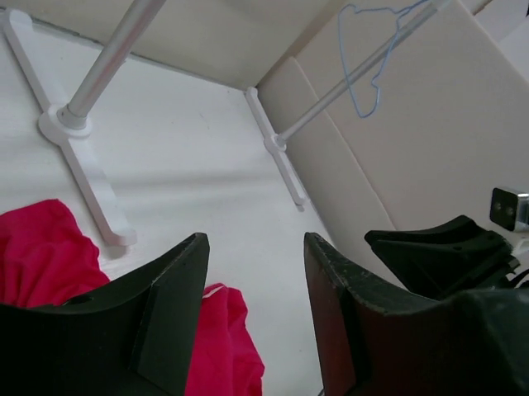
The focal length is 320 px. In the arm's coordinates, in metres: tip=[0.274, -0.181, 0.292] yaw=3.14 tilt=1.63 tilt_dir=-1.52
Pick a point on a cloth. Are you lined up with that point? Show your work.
Cloth: pixel (226, 367)
Where the gripper would land if lowered vertically: (49, 373)
Gap right in the picture: about 0.157 m
Gap up in the picture: about 0.022 m
Picture right, in the arm's axes = (cos(yaw), sin(yaw)) = (cos(3.14), sin(3.14)) = (-1.000, 0.002)
Picture up, in the arm's axes = (-sin(yaw), cos(yaw)) = (-0.002, -1.000)
Move = gap right * picture right + gap up * picture up = 0.157 * (-1.000, 0.002) + 0.022 * (-0.002, -1.000) = (-0.157, -0.022) m
Target = tip + move = (0.274, -0.181) + (-0.157, -0.022) = (0.117, -0.203) m
Distance to move = sqrt((-0.157)^2 + (-0.022)^2) = 0.159 m
Lined up (within 0.02 m)? 0.159 >= 0.02, so no
